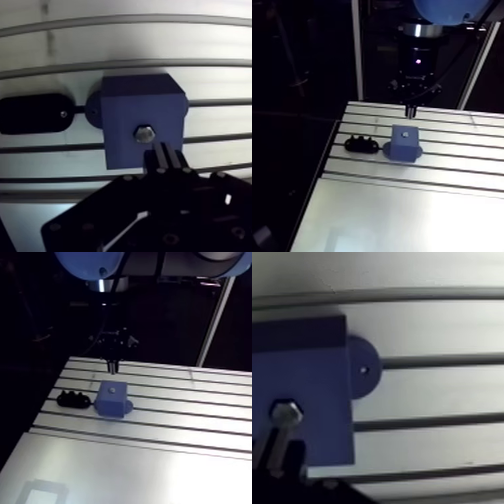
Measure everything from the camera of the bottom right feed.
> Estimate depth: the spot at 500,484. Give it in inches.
Around 13.8 in.
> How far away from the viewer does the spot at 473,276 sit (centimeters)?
That's 27.9 cm.
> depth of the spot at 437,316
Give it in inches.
The spot at 437,316 sits about 11.3 in away.
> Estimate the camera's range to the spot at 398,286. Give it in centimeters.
Roughly 27.7 cm.
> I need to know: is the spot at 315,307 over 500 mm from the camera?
no
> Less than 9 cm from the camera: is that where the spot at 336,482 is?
no
